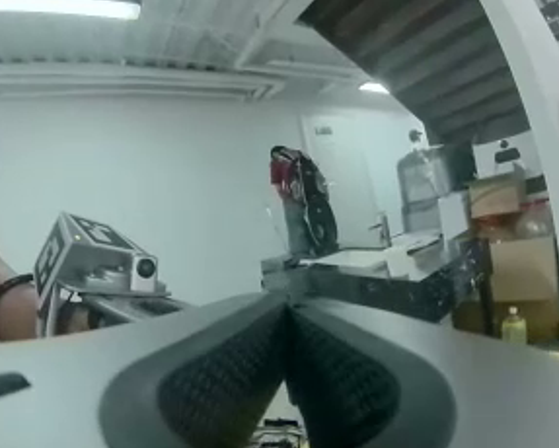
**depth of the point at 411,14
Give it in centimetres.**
179.7 cm

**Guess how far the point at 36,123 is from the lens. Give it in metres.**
2.230 m

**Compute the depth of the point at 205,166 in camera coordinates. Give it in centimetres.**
306.4 cm

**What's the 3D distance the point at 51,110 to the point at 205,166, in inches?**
65.8 in

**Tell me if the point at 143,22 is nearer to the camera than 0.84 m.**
no

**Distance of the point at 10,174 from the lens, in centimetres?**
213.8 cm

